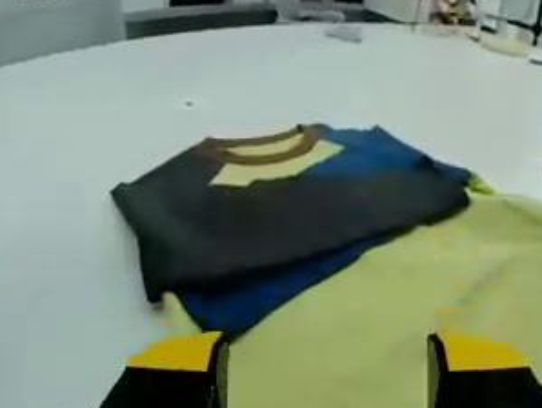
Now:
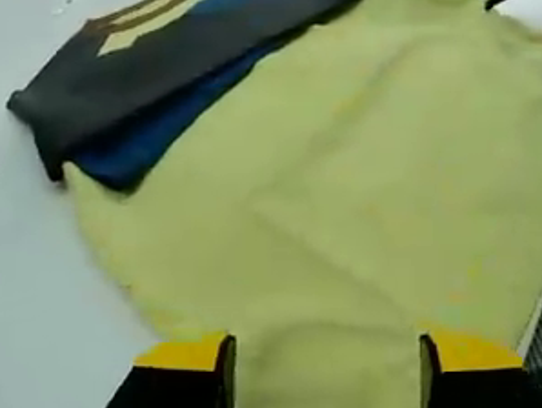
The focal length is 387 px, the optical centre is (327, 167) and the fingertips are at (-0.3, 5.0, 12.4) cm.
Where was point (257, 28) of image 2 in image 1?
[370, 216]
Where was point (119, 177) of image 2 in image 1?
[219, 329]
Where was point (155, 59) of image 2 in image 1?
[269, 216]
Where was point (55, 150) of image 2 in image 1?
[160, 279]
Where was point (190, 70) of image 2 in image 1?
[301, 244]
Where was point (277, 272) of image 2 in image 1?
out of view
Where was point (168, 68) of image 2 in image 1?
[280, 232]
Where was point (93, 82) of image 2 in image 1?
[204, 215]
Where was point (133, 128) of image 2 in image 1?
[240, 283]
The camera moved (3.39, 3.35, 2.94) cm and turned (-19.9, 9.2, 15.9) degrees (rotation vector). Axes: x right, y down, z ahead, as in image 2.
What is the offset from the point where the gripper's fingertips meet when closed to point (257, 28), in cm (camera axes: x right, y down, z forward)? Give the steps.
Match in image 1: (370, 216)
Lens distortion: too large to triangulate
Depth by eye ≈ 29.0 cm
Right of the camera ≈ -5.5 cm
Down from the camera ≈ -11.0 cm
From the fingertips = (right, down, depth) - fingertips = (-5.5, -11.0, 29.0) - (-0.3, 5.0, 12.4) = (-5.2, -16.0, 16.6) cm
Would closing now pinch that exact spot? no
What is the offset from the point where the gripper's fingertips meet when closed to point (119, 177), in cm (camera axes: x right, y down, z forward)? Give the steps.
Match in image 1: (219, 329)
Lens distortion: too large to triangulate
Depth by eye ≈ 18.8 cm
Right of the camera ≈ -11.3 cm
Down from the camera ≈ 0.6 cm
From the fingertips = (right, down, depth) - fingertips = (-11.3, 0.6, 18.8) - (-0.3, 5.0, 12.4) = (-11.0, -4.4, 6.4) cm
Would closing now pinch that exact spot? no
